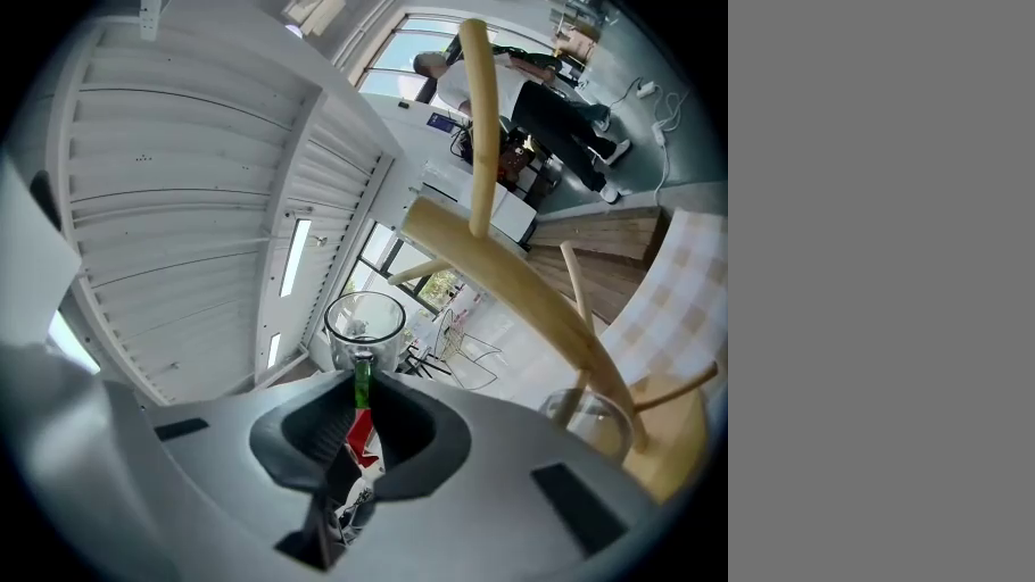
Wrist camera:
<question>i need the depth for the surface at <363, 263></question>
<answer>About 12.7 ft.</answer>
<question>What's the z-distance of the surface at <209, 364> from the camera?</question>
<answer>Looks like 7.3 ft.</answer>
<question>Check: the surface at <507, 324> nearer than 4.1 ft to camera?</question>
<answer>no</answer>
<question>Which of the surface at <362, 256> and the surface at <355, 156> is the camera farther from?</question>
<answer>The surface at <362, 256> is further.</answer>
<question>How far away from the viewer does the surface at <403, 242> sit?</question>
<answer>About 11.0 ft from the camera.</answer>
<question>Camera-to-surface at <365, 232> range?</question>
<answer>Around 11.5 ft.</answer>
